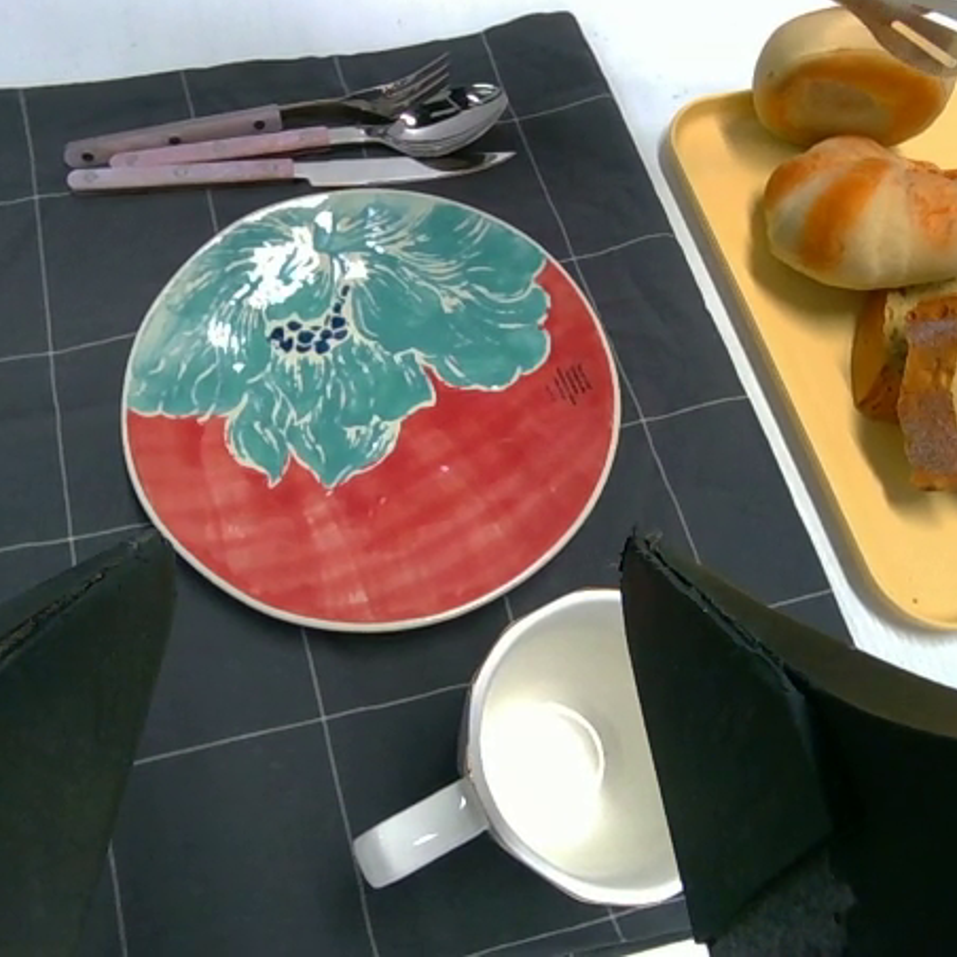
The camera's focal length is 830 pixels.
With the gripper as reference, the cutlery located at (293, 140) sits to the left.
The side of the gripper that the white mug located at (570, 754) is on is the right.
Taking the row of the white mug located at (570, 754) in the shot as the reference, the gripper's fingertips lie above it.
